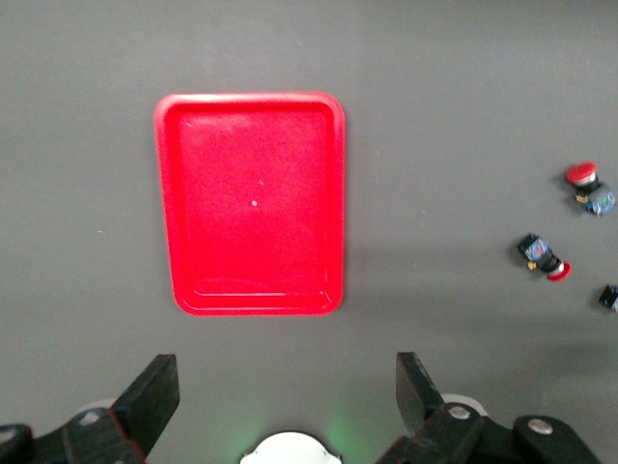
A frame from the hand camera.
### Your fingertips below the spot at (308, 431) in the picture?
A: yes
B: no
B

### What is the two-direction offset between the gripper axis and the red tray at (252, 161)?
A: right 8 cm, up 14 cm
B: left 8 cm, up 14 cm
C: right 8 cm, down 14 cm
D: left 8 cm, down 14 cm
B

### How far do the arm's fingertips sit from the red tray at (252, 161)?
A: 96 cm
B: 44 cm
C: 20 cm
B

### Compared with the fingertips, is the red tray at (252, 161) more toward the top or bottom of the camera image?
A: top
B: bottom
A

